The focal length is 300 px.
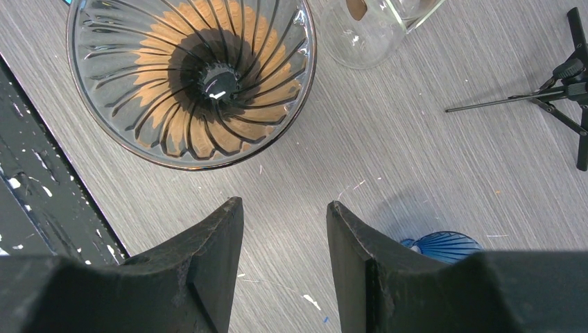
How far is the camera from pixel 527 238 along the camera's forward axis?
368mm

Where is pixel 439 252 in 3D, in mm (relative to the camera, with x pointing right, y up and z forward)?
(140, -77, 280)

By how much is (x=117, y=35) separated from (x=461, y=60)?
351 millimetres

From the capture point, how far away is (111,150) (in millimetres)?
325

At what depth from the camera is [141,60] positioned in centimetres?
16.6

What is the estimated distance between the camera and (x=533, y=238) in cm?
36.9

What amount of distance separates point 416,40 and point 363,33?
6.2cm

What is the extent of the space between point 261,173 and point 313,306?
170mm

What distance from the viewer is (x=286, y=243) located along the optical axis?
1.137ft

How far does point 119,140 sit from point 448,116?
0.343 metres

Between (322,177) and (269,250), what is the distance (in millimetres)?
103

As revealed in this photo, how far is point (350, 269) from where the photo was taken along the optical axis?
92 millimetres

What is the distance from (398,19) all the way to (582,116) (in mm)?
263

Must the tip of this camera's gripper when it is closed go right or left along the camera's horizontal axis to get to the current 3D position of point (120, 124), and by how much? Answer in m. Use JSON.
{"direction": "left", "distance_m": 0.074}

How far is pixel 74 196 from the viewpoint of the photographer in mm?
325

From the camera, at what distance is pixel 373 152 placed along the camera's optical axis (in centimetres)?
34.6

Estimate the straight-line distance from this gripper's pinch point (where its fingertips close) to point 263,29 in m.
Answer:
0.100

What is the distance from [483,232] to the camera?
0.363 meters

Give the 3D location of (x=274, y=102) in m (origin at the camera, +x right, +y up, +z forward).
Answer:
(-0.009, 0.037, 0.163)

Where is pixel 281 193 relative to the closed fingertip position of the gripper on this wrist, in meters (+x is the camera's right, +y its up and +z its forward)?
(-0.007, -0.008, 0.193)

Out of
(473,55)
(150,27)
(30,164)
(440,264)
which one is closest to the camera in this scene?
(440,264)

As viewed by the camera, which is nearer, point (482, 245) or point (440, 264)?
point (440, 264)

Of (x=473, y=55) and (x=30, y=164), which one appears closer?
(x=30, y=164)

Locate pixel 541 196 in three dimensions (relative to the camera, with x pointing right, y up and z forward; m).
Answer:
(0.309, -0.033, 0.365)

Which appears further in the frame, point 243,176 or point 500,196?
point 500,196

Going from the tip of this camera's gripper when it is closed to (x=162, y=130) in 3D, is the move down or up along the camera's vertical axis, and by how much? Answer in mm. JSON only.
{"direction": "up", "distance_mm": 38}

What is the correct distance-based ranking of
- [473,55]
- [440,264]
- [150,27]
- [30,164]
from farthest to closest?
1. [473,55]
2. [30,164]
3. [150,27]
4. [440,264]
